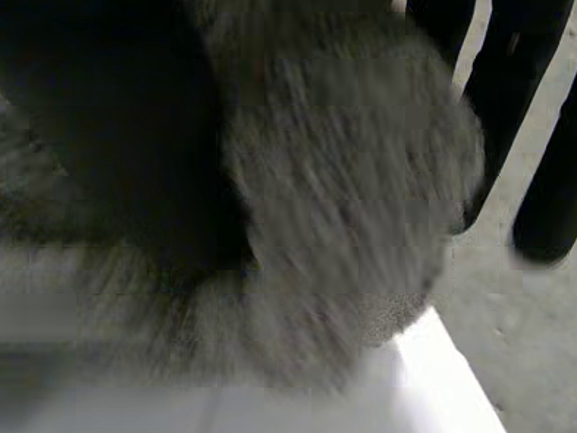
Operator: Which is at a greater distance from the camera, point (571, 407) or point (576, 28)?
Robot: Point (571, 407).
Operator: Could you estimate how far point (473, 40) is from the camera in centimeters? Spell it out.
Robot: Forty-six centimetres.
Operator: Please report the distance between the lens and point (492, 379). [centimeters] Spell it out.
Robot: Fifty-two centimetres.
Operator: please estimate depth for point (539, 298)
[centimeters] Spell it out.
Robot: Fifty centimetres.
Operator: I want to know how far point (474, 316) is from the camera. [centimeters] Spell it out.
Robot: Fifty centimetres.
Operator: I need the actual distance from point (571, 407) to point (474, 316), not the on-screen one. [centimeters] Spell it out.
Robot: Fourteen centimetres.
